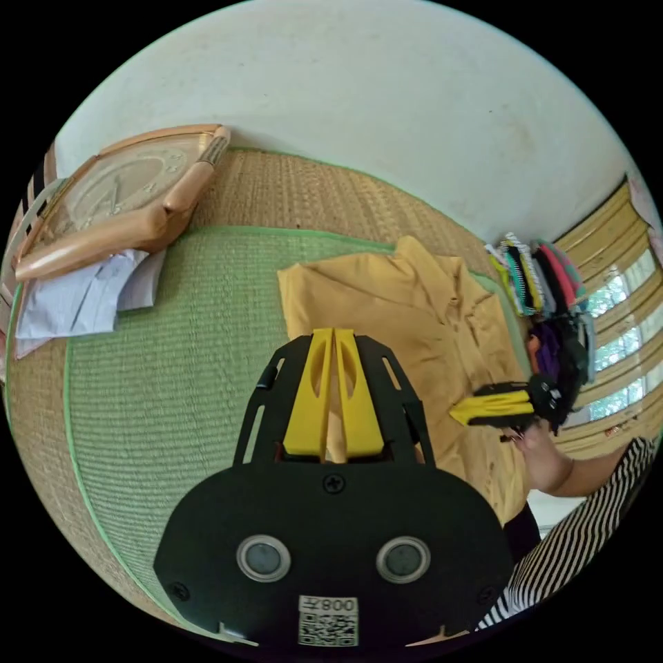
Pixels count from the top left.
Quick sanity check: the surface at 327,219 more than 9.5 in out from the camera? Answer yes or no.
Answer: Yes
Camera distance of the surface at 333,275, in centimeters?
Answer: Roughly 25.9 cm from the viewpoint.
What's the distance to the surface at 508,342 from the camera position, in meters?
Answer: Looks like 0.505 m.
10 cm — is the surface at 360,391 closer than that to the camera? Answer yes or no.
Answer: Yes
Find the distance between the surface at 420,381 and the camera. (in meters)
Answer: Close to 0.282 m.
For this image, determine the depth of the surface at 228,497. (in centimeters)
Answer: 4.0 cm, roughly.
